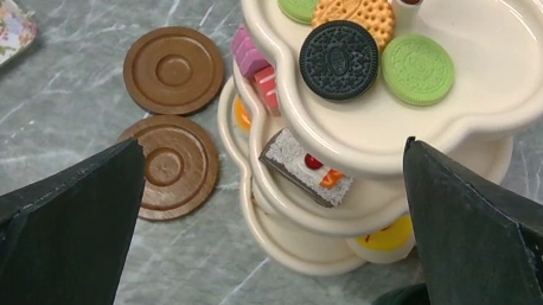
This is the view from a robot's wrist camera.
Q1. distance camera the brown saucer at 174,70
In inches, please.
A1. 20.5 in

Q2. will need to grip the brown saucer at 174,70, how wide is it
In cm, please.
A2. 10.8 cm

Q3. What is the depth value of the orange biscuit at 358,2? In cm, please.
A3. 27.3 cm

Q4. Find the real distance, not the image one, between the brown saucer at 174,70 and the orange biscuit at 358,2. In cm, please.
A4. 30.0 cm

